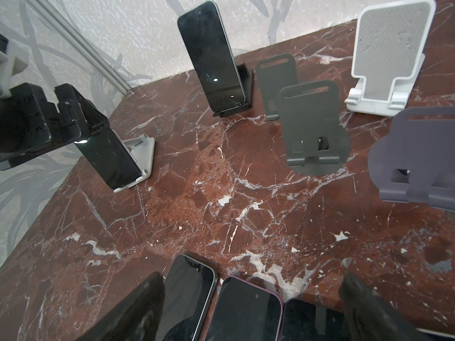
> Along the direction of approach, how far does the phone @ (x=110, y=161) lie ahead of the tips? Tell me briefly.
Close to 262 millimetres.
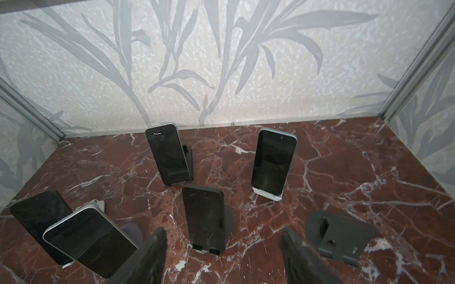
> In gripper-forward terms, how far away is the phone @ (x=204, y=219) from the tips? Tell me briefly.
132 millimetres.
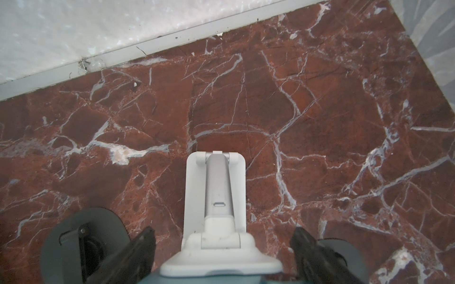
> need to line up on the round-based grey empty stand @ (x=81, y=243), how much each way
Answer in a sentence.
Translate 131 millimetres to the left and 60 millimetres down.
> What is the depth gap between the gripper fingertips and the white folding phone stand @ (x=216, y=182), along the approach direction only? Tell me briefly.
Looks like 43 millimetres.
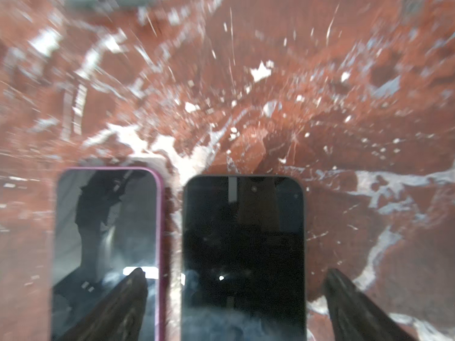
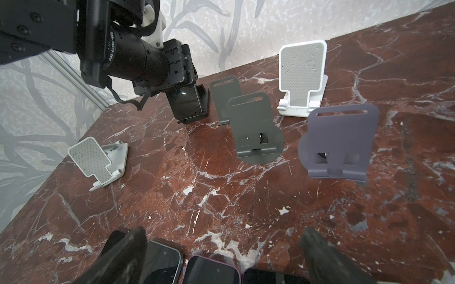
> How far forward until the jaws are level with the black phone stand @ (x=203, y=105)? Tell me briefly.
The black phone stand @ (x=203, y=105): 322 millimetres.
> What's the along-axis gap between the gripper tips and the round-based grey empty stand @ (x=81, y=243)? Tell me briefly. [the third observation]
Close to 35 millimetres.
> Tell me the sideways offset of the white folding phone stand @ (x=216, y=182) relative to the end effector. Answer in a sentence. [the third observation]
It's 3 millimetres to the left.
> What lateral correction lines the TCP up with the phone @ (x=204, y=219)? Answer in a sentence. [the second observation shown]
My estimate is 28 millimetres to the left.
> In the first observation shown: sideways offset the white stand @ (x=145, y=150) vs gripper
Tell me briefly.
Something like 222 millimetres to the left.
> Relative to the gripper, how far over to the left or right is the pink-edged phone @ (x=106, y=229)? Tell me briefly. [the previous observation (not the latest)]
Roughly 77 millimetres to the left.
